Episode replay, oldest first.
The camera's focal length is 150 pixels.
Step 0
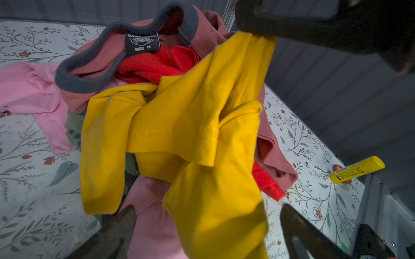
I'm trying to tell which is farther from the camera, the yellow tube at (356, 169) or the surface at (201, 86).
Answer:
the yellow tube at (356, 169)
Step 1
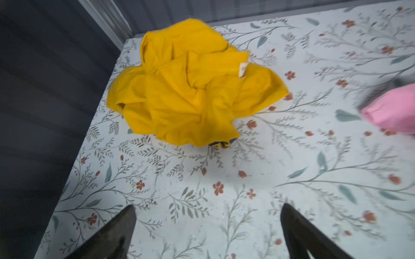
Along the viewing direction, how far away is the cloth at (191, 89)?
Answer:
0.224 m
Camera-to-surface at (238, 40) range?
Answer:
0.305 m
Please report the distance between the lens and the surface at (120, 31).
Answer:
0.405 m
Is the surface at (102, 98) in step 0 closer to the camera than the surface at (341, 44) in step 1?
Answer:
yes
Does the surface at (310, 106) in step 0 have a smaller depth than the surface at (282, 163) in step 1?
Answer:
no
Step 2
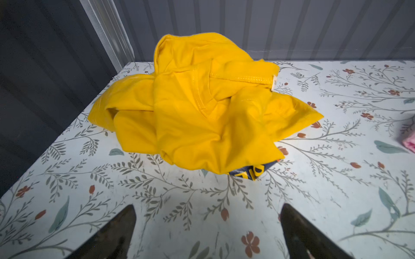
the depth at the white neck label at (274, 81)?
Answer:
0.174 m
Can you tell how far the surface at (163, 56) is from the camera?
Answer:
0.189 m
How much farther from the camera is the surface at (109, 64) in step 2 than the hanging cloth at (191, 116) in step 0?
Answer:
0.258 m
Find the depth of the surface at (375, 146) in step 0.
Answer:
0.421 m
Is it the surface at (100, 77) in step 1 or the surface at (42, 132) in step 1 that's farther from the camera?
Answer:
the surface at (100, 77) in step 1
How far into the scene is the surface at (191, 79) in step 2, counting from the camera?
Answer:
0.180 m
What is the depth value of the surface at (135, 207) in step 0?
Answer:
0.177 m
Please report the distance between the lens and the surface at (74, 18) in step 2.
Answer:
0.285 m
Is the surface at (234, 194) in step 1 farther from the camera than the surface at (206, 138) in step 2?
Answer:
yes
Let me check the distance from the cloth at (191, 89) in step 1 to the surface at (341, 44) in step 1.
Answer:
0.269 m
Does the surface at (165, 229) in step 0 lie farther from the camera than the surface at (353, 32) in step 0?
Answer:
yes
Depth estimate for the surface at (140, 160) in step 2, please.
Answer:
0.192 m
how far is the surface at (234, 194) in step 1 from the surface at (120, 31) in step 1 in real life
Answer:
0.486 m
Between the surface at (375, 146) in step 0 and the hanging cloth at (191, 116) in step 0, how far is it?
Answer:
0.587 m
